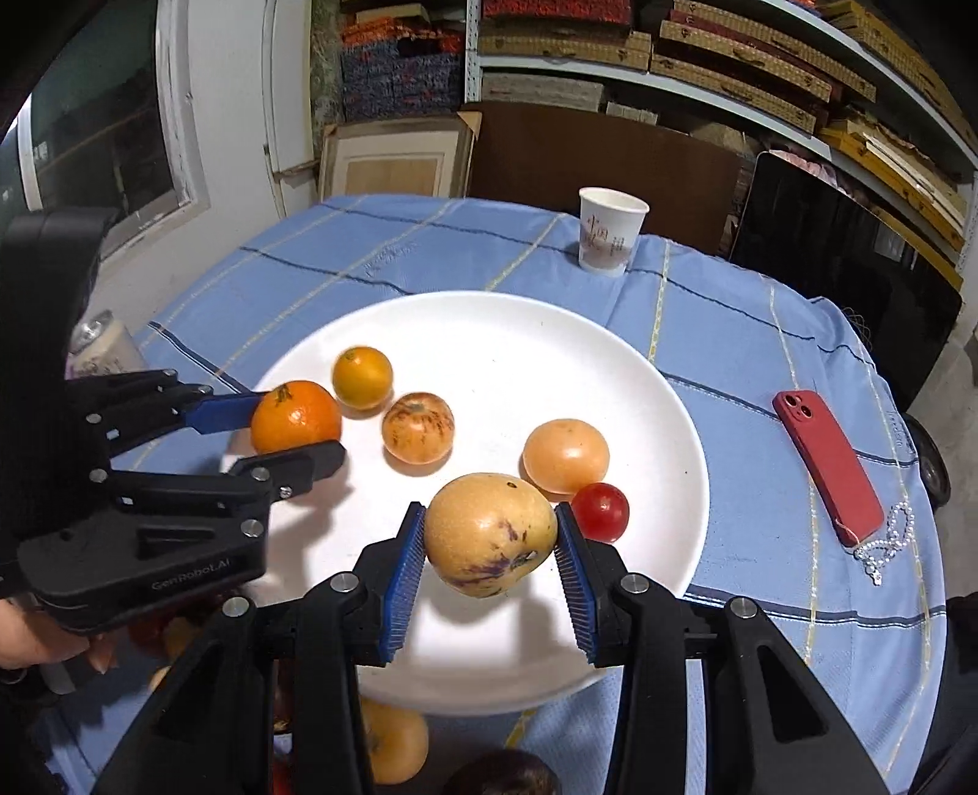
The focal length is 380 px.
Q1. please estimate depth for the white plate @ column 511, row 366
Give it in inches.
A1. About 10.1 inches.

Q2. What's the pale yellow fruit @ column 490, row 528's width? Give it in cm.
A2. It measures about 4.0 centimeters.

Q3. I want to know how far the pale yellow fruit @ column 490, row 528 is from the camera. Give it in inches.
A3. I'd say 4.1 inches.

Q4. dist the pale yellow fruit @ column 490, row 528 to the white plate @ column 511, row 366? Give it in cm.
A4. Somewhere around 16.7 centimeters.

